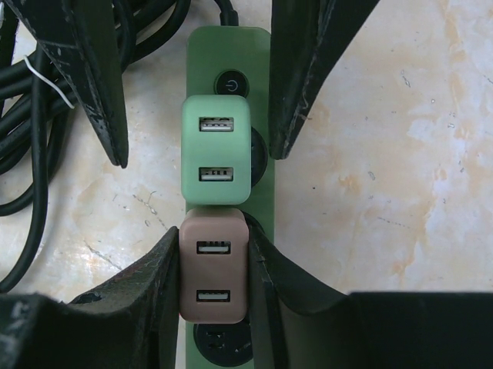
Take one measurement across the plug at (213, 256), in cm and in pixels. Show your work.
True size: about 4.2 cm
Edge pixels: (213, 208), (213, 323)
Size in the image = 323 - 208 = 115 px
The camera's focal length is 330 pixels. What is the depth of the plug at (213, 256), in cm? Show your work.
Depth = focal length * true size / size in the image = 330 * 4.2 / 115 = 12.1 cm
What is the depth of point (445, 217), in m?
0.20
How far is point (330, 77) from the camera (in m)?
0.20
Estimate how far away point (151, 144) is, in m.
0.19
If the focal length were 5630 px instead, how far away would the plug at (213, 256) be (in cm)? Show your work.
Depth = focal length * true size / size in the image = 5630 * 4.2 / 115 = 205.6 cm
